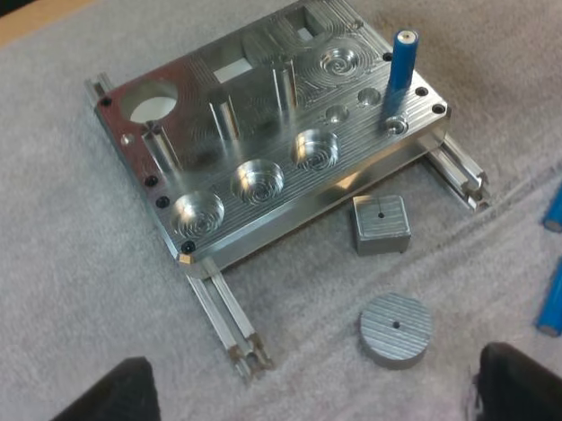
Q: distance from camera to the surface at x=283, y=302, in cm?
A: Along the camera's viewing axis, the surface at x=283, y=302 is 42.6 cm out.
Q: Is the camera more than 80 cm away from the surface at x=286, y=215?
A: nope
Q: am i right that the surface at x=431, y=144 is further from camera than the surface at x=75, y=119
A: nope
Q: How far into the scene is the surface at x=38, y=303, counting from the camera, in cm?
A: The surface at x=38, y=303 sits 44.8 cm from the camera.
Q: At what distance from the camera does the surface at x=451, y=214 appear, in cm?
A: The depth of the surface at x=451, y=214 is 44.8 cm.
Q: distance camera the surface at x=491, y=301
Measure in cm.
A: The surface at x=491, y=301 lies at roughly 40.9 cm from the camera.
